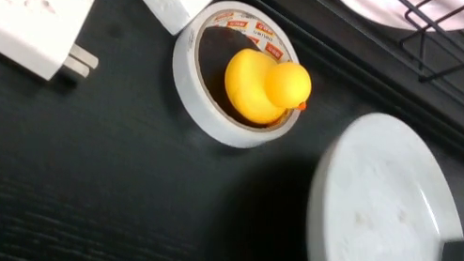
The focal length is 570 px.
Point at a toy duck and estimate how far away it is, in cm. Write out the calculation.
Position in the image: (263, 86)
Endpoints: (224, 76), (305, 102)
Size in the image = √((305 - 224)² + (102 - 76)²) = 85 px
Real size ≈ 5.4 cm
Depth = focal length × real size / size in the image = 570 × 5.4 / 85 = 36.2 cm
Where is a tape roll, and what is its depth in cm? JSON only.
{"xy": [238, 16], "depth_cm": 38.3}
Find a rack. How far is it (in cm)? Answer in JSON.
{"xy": [451, 82], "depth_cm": 52.8}
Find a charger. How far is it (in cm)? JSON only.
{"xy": [21, 7], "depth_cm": 27.8}
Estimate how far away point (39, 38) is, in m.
0.281
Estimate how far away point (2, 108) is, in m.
0.291
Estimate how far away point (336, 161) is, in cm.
38.0
